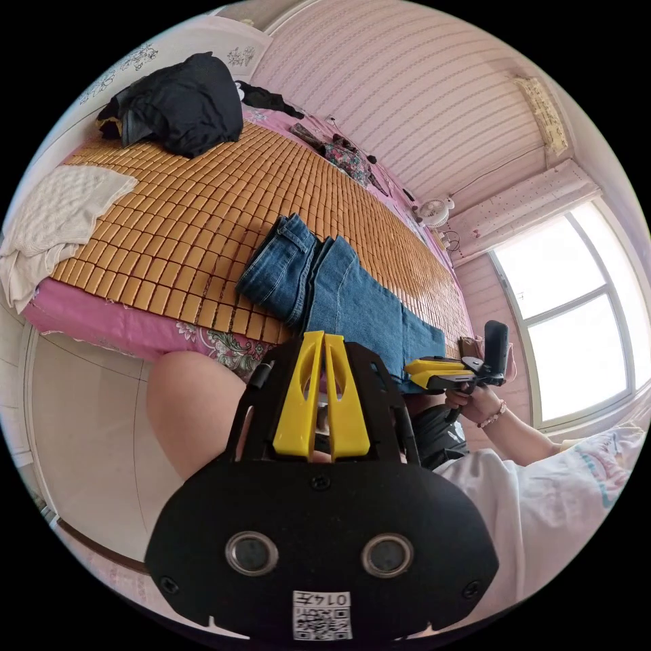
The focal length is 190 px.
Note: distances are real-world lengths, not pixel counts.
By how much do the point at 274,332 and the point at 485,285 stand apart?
7.757 feet

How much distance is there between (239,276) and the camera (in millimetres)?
300

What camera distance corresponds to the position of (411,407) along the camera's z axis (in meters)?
0.58

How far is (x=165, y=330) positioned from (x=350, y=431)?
300 millimetres

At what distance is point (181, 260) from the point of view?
24.2 cm

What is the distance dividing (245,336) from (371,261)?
1.552 ft

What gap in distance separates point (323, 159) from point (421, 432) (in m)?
1.13

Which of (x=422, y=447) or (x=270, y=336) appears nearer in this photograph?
(x=270, y=336)

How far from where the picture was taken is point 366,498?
0.04 metres

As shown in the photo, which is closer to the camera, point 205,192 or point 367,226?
point 205,192

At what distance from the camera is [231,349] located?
284mm

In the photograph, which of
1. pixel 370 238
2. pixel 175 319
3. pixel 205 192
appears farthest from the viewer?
pixel 370 238

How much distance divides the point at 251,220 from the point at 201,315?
0.772 feet

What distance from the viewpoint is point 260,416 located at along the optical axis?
0.227 ft

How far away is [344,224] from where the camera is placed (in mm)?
566

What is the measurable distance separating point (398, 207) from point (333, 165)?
22.86 inches

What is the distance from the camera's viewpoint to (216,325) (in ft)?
0.85

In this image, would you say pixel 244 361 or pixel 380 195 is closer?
pixel 244 361

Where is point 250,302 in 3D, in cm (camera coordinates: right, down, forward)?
(-12.8, -4.8, 29.7)

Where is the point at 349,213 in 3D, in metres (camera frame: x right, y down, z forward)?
(0.077, -0.427, 0.613)

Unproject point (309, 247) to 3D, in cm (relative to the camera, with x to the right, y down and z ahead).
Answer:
(-3.6, -16.3, 34.8)

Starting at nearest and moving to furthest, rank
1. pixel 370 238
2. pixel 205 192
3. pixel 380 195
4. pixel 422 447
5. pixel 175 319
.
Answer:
pixel 175 319
pixel 205 192
pixel 422 447
pixel 370 238
pixel 380 195

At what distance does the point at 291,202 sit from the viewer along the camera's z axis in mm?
442
